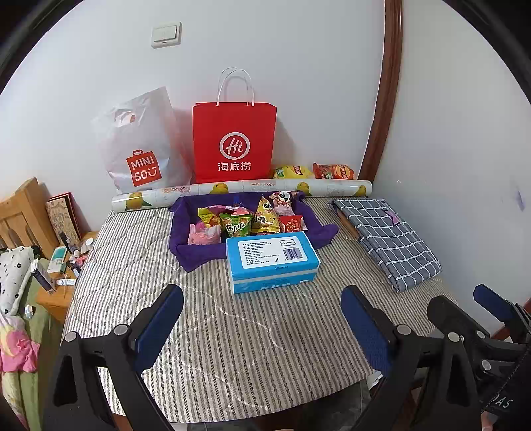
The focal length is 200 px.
**Question:** Gust hitting the white Miniso bag seen at [142, 152] on its centre-facing side: would it move left or right in the photo?
A. right B. left
**Answer:** B. left

**Question:** Which image half, left or right, should the arm drop a lid in so it is on the other side from the white Miniso bag seen at [142, 152]?
A. left B. right
**Answer:** B. right

